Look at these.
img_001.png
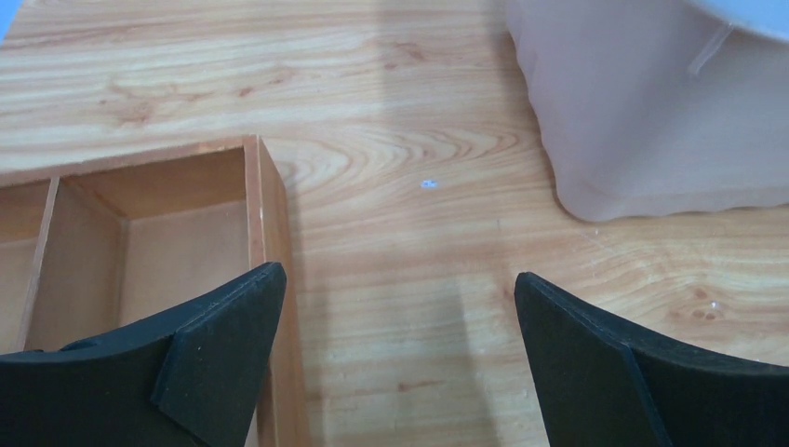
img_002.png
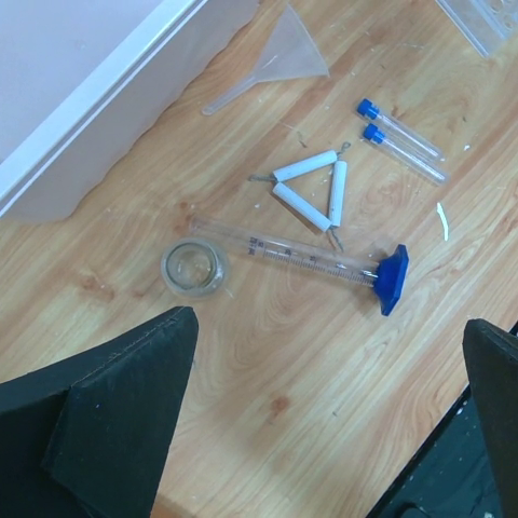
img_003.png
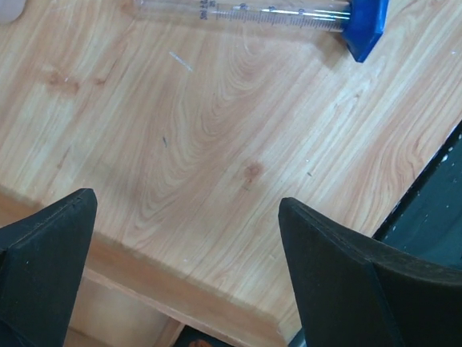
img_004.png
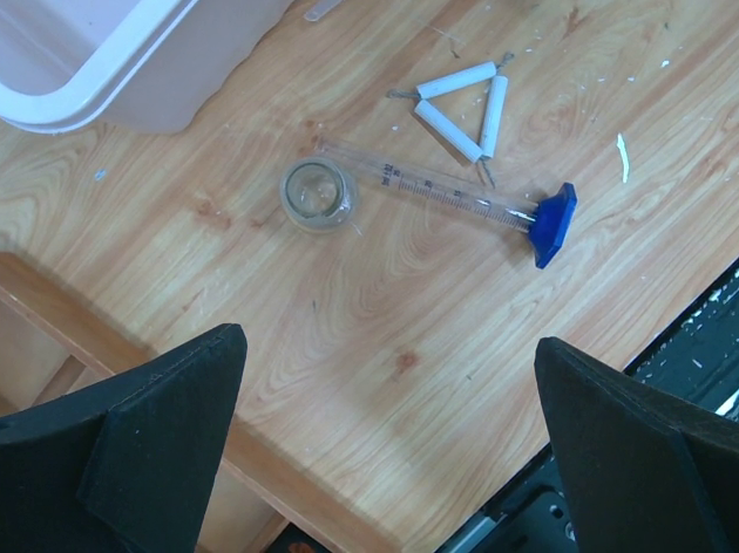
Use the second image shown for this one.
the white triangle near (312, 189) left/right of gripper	Left
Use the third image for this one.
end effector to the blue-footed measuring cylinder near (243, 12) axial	6.6 inches
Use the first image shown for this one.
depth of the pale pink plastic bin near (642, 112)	5.3 inches
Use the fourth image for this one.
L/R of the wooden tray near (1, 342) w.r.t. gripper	Left
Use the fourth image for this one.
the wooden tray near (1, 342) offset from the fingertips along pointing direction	4.0 inches
